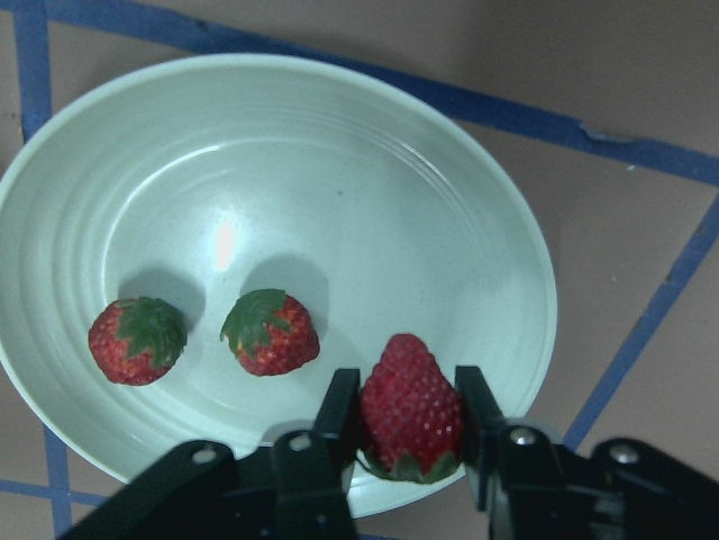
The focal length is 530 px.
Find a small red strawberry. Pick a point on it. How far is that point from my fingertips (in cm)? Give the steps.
Where the fingertips would meet: at (406, 395), depth ≈ 15.9 cm
Small red strawberry: at (271, 334), depth ≈ 18.1 cm
Forward = object depth - fingertip depth = 18.1 - 15.9 = 2.2 cm
Right of the fingertips ≈ -4.5 cm
Down from the fingertips ≈ -1.6 cm
Total distance = √(forward² + right² + down²) = √(2.2² + (-4.5)² + (-1.6)²) = 5.3 cm
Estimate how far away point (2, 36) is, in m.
0.158
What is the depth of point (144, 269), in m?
0.193
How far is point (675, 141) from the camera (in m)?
0.176
